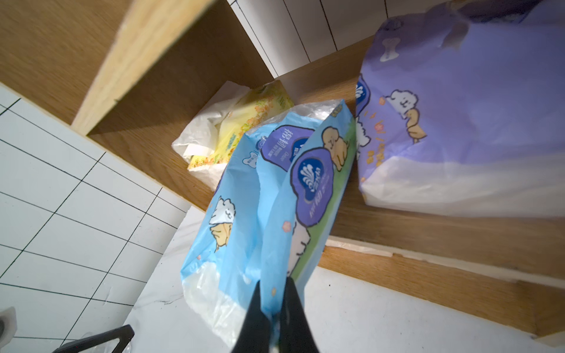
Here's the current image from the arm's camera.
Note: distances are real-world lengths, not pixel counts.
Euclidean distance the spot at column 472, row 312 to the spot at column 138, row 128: 38.5cm
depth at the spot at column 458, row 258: 10.3cm
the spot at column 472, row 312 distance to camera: 19.4cm
